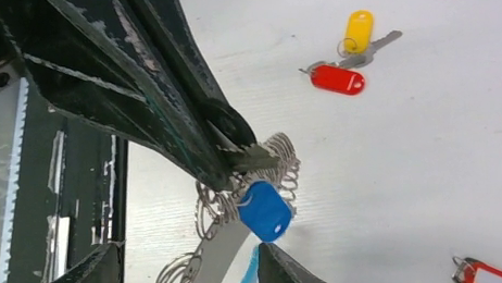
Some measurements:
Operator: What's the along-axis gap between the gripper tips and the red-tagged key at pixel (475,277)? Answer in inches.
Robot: Around 2.7 in to go.
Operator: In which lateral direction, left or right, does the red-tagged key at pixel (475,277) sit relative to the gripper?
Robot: I'm going with right.
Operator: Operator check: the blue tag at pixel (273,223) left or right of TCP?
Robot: From what I can see, right.
